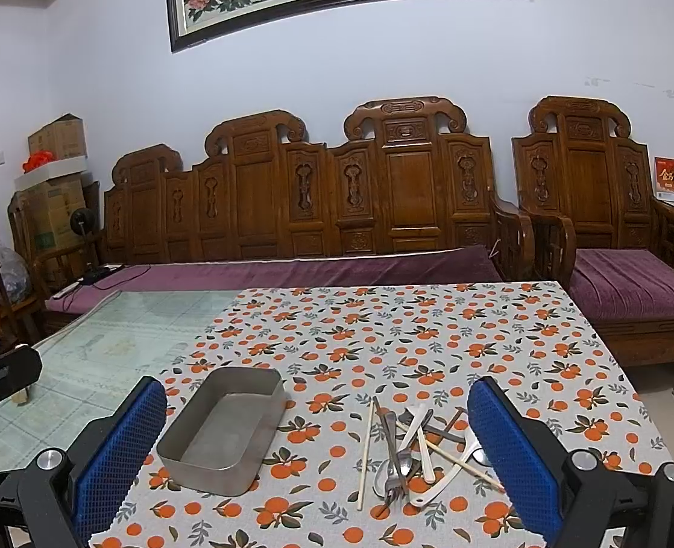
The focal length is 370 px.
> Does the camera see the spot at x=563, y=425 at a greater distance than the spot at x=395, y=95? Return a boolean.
false
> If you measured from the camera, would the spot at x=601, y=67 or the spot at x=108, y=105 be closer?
the spot at x=601, y=67
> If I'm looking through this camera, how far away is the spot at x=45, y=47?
66.5 in
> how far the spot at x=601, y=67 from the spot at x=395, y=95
39.7 in
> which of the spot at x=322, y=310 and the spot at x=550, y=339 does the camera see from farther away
the spot at x=322, y=310
